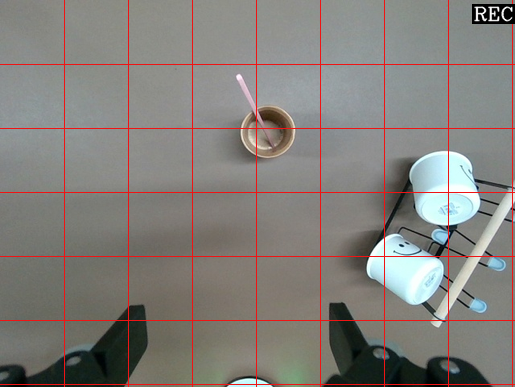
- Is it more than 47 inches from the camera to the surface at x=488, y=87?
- no
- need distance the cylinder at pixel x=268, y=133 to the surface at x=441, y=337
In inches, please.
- 22.8 inches
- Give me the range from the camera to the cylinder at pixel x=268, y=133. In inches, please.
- 22.6 inches
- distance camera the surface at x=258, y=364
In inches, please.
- 27.3 inches
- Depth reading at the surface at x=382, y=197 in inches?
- 24.2 inches
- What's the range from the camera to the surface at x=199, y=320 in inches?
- 26.4 inches
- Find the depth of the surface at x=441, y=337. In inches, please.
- 26.5 inches
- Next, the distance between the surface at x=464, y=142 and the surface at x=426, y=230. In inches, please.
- 7.1 inches
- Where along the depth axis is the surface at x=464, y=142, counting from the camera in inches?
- 23.3 inches
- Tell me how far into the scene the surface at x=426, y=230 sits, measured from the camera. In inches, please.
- 24.4 inches
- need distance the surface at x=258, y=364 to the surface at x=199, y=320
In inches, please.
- 6.6 inches
